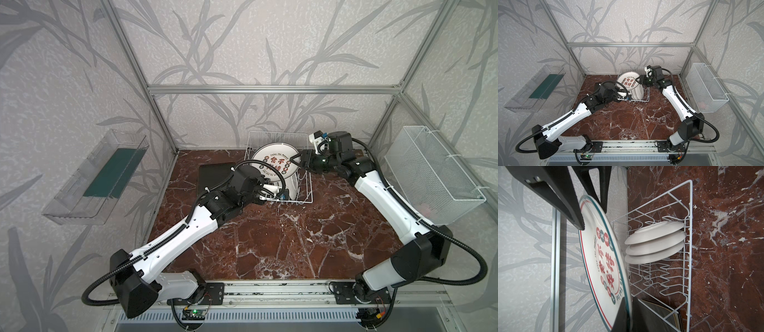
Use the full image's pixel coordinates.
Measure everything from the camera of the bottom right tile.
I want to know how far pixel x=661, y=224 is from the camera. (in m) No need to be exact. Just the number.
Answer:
0.25
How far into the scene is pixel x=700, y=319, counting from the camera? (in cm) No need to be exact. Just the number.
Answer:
28
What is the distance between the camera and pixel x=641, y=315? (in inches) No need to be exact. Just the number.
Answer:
3
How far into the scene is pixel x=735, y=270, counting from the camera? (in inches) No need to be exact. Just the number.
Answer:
9
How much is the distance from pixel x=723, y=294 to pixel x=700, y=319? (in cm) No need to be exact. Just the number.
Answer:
10
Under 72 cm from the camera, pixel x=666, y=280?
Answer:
yes
